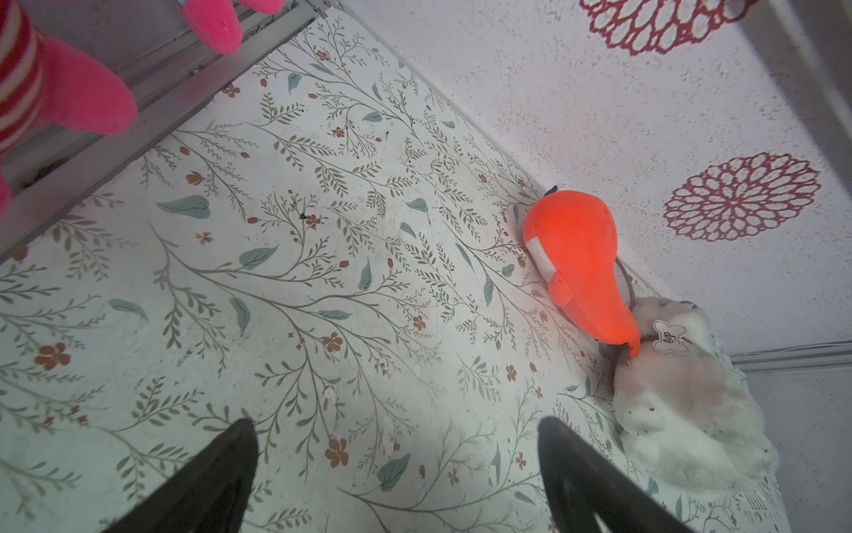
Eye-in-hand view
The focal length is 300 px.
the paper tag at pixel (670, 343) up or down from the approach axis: down
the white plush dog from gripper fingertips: 395 mm
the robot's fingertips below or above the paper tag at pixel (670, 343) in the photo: below
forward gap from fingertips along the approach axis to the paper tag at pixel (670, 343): 235 mm
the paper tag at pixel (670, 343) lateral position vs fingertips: right by 340 mm
